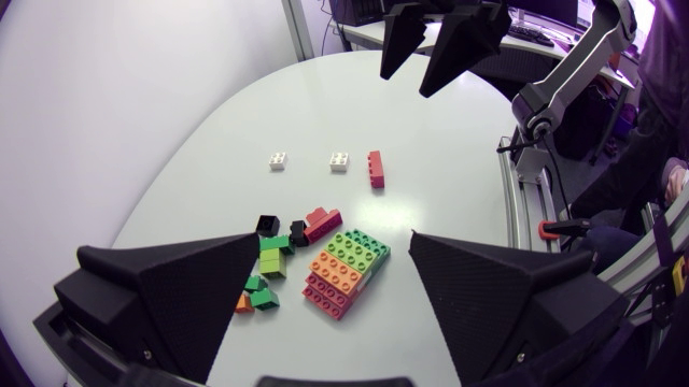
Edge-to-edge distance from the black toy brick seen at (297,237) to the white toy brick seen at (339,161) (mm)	133 mm
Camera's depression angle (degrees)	52°
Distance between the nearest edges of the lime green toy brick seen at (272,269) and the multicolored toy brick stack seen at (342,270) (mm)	42 mm
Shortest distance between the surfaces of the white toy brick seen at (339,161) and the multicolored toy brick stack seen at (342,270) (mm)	154 mm
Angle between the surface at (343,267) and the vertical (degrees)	88°
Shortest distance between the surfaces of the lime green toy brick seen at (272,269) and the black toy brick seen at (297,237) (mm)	28 mm
